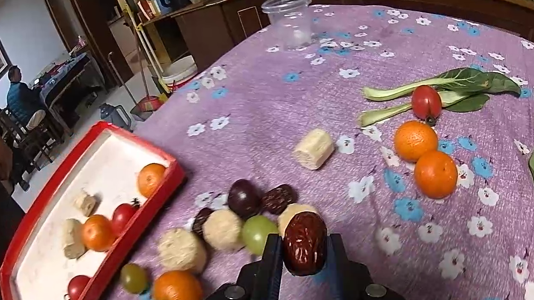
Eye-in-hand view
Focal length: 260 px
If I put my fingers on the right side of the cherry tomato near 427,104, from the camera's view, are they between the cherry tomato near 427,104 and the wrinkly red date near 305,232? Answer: No
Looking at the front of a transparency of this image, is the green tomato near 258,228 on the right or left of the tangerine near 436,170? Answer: Left
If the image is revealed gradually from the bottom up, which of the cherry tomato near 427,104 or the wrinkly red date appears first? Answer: The wrinkly red date
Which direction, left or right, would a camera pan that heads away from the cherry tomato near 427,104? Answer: Left
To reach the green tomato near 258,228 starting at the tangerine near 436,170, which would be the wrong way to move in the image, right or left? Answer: Right
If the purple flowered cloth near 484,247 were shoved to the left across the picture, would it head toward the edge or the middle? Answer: The middle
